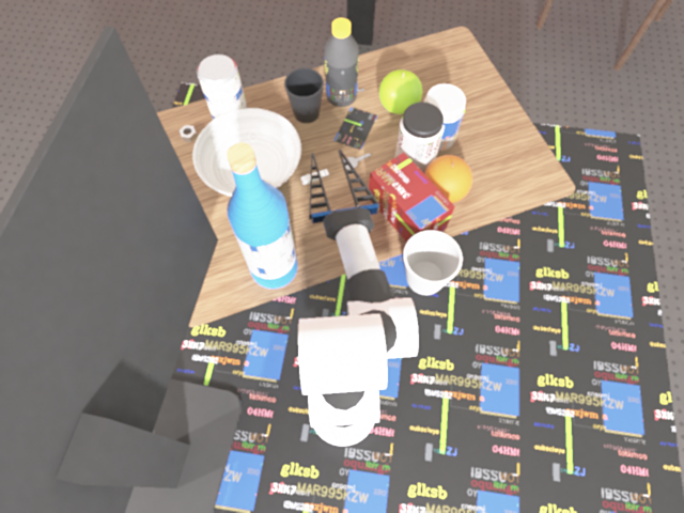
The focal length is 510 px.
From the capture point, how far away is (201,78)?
83.4 cm

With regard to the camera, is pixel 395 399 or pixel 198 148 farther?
pixel 198 148

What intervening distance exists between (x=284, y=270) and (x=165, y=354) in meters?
0.216

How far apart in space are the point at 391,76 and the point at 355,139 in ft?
0.414

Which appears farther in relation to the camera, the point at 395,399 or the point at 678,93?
the point at 678,93

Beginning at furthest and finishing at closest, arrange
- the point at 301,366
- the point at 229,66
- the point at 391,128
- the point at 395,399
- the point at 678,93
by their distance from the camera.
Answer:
the point at 678,93, the point at 391,128, the point at 229,66, the point at 395,399, the point at 301,366

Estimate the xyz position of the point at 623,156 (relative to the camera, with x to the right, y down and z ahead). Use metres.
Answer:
(0.504, -0.179, 0.914)

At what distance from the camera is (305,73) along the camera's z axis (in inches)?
35.63

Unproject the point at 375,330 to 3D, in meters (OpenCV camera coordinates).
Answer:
(0.030, 0.067, 0.461)

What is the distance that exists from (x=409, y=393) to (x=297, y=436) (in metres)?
0.171

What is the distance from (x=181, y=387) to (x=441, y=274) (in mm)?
429

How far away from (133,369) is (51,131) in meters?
0.279

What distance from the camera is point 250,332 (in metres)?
0.777

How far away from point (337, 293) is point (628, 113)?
182.1cm

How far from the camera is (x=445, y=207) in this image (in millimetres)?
782

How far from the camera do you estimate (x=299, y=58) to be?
218.5cm

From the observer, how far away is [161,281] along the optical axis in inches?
22.69

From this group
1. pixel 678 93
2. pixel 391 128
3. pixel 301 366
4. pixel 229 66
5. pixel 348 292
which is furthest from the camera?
pixel 678 93

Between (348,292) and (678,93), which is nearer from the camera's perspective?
(348,292)

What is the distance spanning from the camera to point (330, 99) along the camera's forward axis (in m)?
0.956

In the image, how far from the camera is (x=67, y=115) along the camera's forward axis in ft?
1.207

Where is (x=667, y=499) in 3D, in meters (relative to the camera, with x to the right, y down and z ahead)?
(0.433, 0.324, 0.680)

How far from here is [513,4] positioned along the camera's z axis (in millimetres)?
2321
